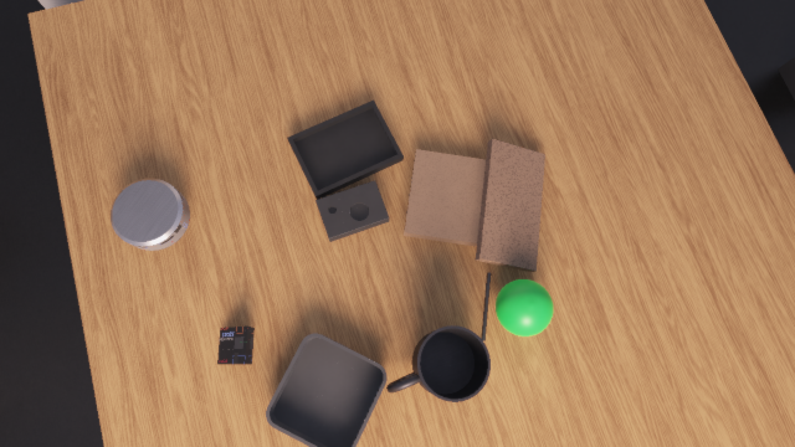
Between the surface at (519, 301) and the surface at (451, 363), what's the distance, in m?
0.11
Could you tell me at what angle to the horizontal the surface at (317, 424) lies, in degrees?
0
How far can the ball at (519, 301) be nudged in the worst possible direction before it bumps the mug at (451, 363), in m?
0.04
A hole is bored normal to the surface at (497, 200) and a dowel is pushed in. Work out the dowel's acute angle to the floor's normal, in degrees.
17
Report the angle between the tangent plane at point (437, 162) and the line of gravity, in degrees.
90
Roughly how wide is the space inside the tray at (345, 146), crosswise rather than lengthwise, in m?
0.08
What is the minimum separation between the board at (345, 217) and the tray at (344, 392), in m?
0.11
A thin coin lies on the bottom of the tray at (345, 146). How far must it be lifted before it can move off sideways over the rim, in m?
0.01
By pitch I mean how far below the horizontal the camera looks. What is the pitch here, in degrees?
76
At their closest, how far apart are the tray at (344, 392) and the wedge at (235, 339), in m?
0.04
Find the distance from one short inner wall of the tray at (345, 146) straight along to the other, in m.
0.11
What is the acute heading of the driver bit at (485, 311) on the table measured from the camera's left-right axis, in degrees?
83
